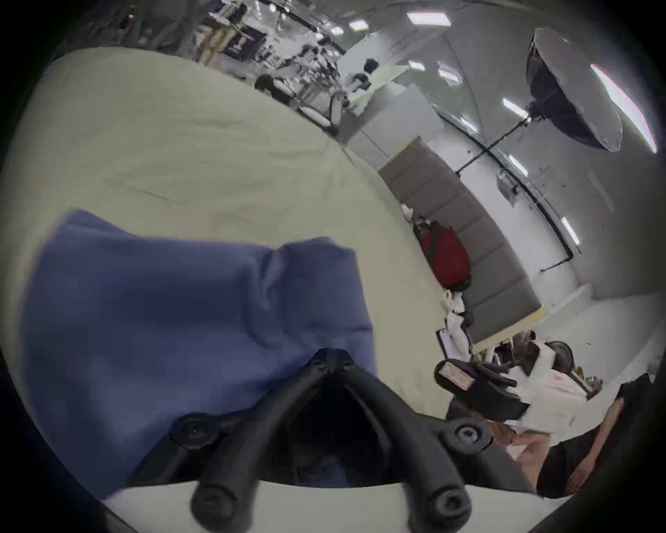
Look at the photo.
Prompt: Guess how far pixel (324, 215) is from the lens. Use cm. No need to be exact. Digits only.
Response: 31

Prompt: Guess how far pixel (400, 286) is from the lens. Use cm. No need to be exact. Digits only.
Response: 38

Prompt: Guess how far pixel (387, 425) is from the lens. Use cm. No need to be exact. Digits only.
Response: 5

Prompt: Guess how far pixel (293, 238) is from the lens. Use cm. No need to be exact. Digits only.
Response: 22

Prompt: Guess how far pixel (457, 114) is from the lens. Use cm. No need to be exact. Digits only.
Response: 533

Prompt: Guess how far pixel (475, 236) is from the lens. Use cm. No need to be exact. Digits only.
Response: 73

